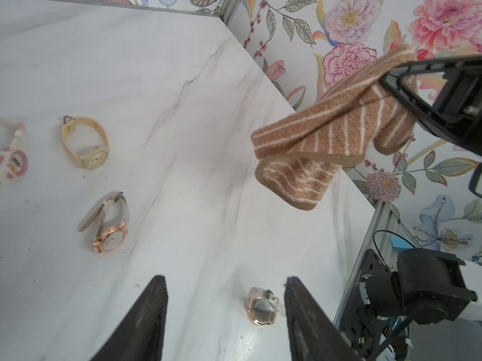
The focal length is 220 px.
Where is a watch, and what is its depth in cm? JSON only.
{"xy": [93, 159], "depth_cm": 28.5}
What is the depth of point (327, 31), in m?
0.59
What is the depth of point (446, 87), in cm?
18.6
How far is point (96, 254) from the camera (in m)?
0.25
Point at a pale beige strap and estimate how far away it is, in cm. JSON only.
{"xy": [71, 122], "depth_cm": 29.2}
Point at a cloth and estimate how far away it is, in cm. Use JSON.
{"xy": [320, 140], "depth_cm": 20.6}
